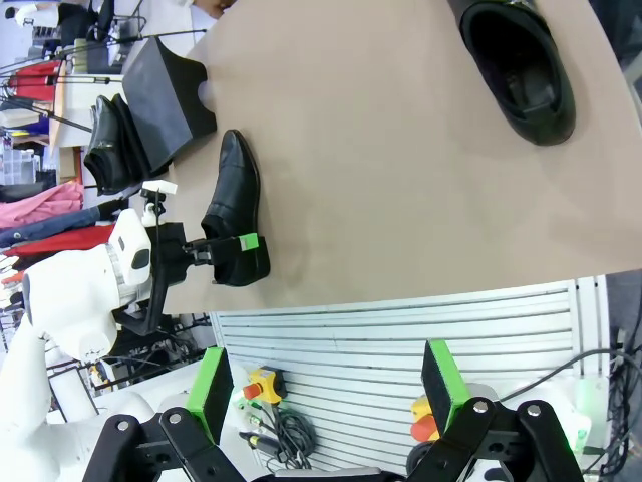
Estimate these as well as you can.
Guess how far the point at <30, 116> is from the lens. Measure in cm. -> 249.4 cm
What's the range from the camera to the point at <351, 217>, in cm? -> 50.2 cm
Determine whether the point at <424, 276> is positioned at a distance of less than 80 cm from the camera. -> yes
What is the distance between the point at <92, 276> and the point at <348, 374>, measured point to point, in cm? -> 54.9 cm
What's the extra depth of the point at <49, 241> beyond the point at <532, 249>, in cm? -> 122.0 cm
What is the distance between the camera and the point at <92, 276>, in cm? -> 39.0 cm
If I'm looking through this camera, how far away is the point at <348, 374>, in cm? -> 75.0 cm
